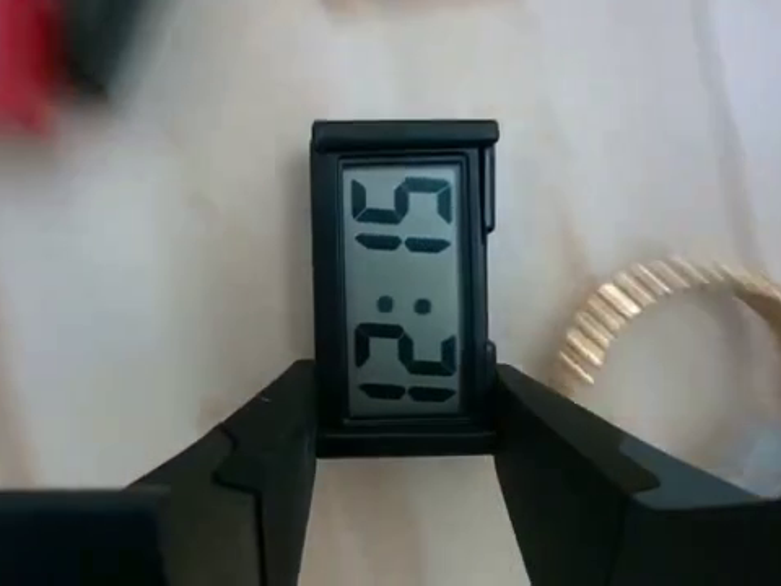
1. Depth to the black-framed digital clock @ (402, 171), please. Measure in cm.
9.6 centimeters from the camera.
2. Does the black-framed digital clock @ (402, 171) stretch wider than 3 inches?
No
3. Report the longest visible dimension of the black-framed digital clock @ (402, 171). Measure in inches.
It's 2.3 inches long.
